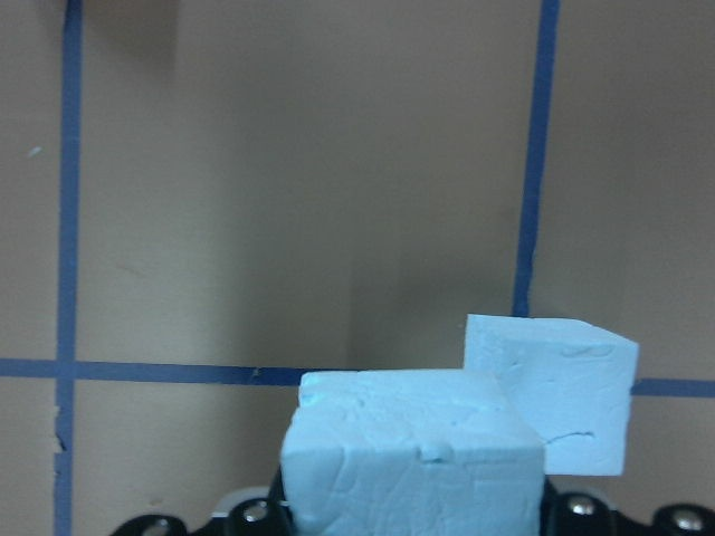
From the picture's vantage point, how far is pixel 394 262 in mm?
277

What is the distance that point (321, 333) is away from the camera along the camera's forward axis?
279 mm

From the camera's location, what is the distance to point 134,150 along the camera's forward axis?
0.27 m

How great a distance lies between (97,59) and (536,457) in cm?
27.2

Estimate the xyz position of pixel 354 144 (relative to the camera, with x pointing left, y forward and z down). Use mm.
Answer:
(3, 271, -66)

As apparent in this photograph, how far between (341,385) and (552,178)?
18.6cm

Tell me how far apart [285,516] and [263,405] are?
0.17 meters

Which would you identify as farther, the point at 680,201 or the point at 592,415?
the point at 680,201

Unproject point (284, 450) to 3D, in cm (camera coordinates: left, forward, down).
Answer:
(1.7, 11.8, 4.1)

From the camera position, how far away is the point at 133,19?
263mm

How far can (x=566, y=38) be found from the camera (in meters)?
0.27

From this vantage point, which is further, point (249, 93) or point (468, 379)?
point (249, 93)

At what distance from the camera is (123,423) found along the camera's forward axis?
27.9 centimetres

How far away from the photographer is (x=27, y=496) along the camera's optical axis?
28.1cm

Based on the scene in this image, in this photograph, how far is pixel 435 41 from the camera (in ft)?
0.88

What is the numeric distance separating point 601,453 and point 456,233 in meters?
0.12

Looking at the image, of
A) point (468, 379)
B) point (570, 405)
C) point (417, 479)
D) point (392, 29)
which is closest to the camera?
point (417, 479)

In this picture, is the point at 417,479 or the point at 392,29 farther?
the point at 392,29

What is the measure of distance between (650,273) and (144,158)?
277 mm

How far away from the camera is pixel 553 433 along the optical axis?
225 mm

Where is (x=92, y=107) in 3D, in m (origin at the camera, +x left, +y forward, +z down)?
(0.138, 0.266, -0.084)

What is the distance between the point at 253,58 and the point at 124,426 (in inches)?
8.13

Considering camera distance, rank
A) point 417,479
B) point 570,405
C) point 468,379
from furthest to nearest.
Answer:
point 570,405 > point 468,379 > point 417,479
